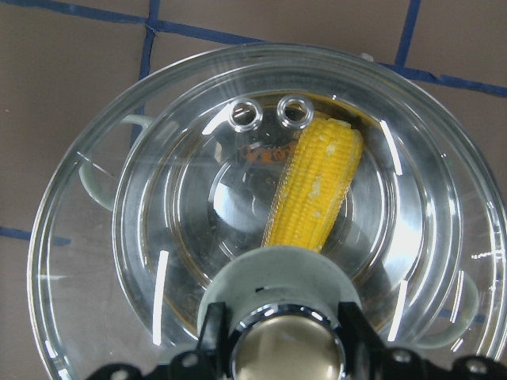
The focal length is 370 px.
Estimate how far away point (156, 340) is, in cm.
25.5
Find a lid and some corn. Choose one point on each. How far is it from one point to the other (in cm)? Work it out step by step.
Lid: pixel (416, 239), depth ≈ 25.4 cm
Corn: pixel (315, 180), depth ≈ 27.8 cm
Offset across the image ≈ 7.7 cm
Depth offset = 27.8 - 25.4 = 2.4 cm
Total distance = √(offset across the image² + depth offset²) = √(7.7² + 2.4²) = 8.1 cm
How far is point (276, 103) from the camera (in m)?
0.236
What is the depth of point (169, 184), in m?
0.263
